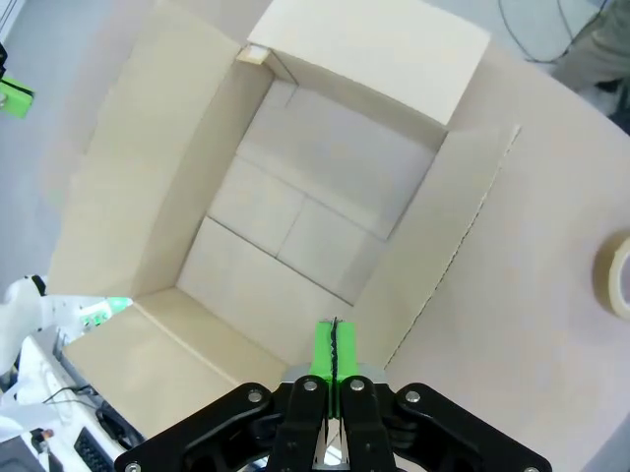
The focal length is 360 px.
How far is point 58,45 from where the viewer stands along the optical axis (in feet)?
5.91

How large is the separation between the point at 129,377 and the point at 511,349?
0.46 meters

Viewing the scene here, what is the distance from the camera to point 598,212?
0.35 meters

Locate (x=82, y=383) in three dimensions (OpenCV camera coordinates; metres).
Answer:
(-0.666, 0.395, 0.807)

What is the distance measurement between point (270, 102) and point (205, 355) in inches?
13.53

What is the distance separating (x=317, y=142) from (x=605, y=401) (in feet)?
1.84

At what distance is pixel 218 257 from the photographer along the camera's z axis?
49.5cm

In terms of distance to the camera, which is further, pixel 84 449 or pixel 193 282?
pixel 84 449

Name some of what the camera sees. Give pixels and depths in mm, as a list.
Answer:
- tape [619,276]: 311 mm
- box [315,217]: 456 mm

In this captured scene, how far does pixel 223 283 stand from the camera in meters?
0.50

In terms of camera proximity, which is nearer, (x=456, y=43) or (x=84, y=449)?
(x=456, y=43)

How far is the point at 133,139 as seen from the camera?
32.4cm

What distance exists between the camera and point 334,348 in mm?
127

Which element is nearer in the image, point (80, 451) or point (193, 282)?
point (193, 282)

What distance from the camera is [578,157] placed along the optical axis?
14.13 inches

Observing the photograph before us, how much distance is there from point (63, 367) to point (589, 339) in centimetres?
123.1

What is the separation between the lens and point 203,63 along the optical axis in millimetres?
338

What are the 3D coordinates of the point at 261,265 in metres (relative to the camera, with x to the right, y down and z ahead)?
(-0.074, 0.027, 0.478)
